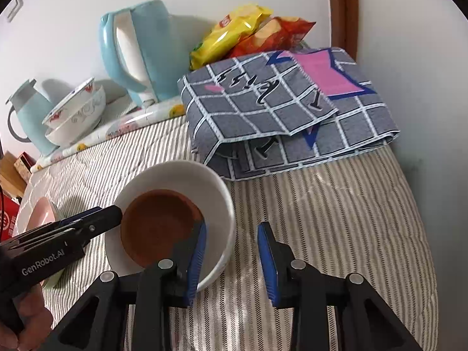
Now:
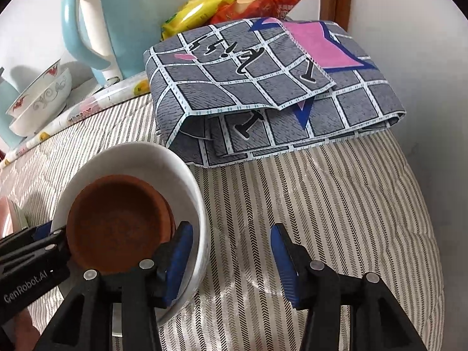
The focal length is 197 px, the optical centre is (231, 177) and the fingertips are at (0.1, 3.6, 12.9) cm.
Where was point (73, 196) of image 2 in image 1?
[124, 206]
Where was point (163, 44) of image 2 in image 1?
[194, 74]
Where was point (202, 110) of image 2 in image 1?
[231, 138]
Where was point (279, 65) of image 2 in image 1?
[291, 96]
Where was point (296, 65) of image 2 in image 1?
[305, 95]
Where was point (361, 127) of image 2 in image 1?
[359, 146]
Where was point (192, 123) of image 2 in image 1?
[223, 146]
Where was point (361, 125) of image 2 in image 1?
[359, 145]
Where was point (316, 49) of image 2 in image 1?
[323, 79]
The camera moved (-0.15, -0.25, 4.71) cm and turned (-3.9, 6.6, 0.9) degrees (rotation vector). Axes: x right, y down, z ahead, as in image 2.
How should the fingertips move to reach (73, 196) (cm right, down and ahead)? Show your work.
Same point in image 1: (124, 206)
Lens distortion: too large to triangulate
Estimated depth ≈ 11.2 cm
Right of the camera ≈ -11.9 cm
Down from the camera ≈ 1.5 cm
Offset = (right, down, depth) − fingertips = (-11.9, 1.5, 11.2) − (0.1, 3.6, 12.9) = (-12.0, -2.1, -1.7) cm
Would closing now pinch that exact spot? no
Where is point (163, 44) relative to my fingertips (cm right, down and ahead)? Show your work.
Same point in image 1: (194, 74)
Lens distortion: too large to triangulate
Estimated depth ≈ 18.7 cm
Right of the camera ≈ -8.3 cm
Down from the camera ≈ -16.1 cm
Offset = (right, down, depth) − fingertips = (-8.3, -16.1, 18.7) − (0.1, 3.6, 12.9) = (-8.4, -19.7, 5.8) cm
Would closing now pinch that exact spot? no
